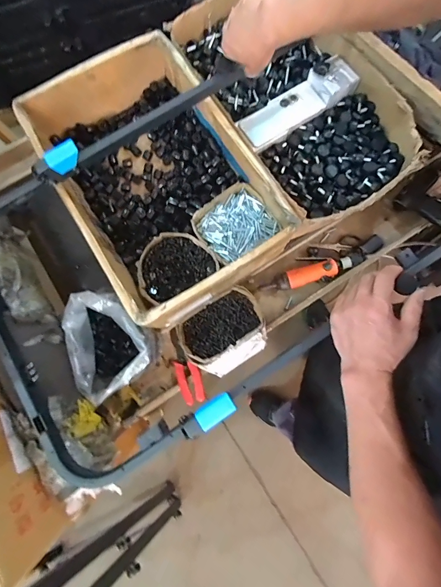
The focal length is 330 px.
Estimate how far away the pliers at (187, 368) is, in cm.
72.3
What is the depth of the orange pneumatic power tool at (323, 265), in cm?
77.4
